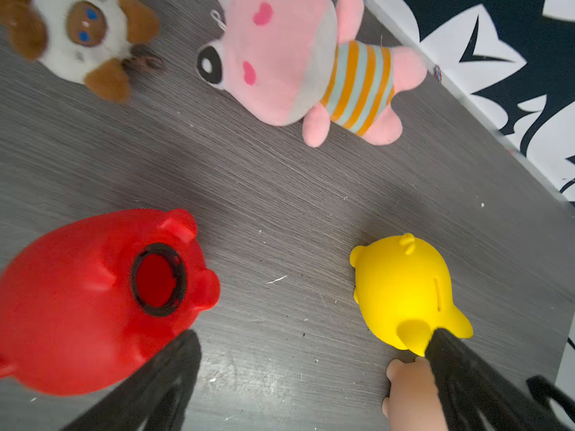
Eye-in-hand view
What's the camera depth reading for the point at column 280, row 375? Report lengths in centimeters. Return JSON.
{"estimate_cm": 29.1}
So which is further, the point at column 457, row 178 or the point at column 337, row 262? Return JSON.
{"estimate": "point at column 457, row 178"}
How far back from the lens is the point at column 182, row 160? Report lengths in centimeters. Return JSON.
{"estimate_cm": 24.6}
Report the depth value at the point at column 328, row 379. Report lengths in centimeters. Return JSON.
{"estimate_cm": 31.0}
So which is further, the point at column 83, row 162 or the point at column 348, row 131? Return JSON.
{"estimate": "point at column 348, row 131"}
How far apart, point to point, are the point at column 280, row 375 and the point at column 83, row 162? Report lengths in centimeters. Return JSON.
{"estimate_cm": 28.4}
